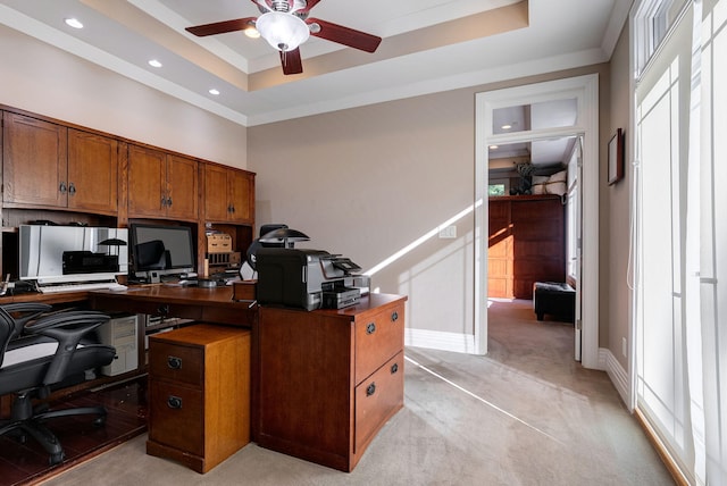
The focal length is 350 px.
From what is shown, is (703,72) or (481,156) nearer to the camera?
(703,72)

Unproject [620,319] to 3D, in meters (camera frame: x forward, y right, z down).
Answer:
(2.61, 1.94, 0.58)

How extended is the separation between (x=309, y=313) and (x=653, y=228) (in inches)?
80.4

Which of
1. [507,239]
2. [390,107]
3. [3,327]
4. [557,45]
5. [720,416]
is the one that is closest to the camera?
[720,416]

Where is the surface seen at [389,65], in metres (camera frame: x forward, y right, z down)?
(3.38, 0.25, -1.73)

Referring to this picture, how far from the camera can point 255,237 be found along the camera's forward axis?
15.2 feet

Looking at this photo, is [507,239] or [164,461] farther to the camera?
[507,239]

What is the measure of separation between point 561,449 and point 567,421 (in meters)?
0.34

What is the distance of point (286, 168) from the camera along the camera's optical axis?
14.8 ft

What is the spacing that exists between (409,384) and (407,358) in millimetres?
648

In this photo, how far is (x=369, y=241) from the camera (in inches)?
159

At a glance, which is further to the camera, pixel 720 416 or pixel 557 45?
pixel 557 45

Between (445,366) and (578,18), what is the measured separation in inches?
118

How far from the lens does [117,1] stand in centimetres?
269

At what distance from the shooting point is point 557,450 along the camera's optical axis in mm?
1833

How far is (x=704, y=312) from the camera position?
121cm

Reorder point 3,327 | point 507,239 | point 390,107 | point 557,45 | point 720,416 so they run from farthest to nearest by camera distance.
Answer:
point 507,239 → point 390,107 → point 557,45 → point 3,327 → point 720,416

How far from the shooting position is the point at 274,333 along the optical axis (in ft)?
5.93

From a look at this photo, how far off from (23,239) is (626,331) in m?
4.27

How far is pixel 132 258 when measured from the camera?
3.09 m

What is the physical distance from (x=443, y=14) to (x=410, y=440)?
333 cm

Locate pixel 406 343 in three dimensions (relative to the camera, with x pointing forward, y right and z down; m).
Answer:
(3.81, 0.47, 1.10)

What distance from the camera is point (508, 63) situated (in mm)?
3309
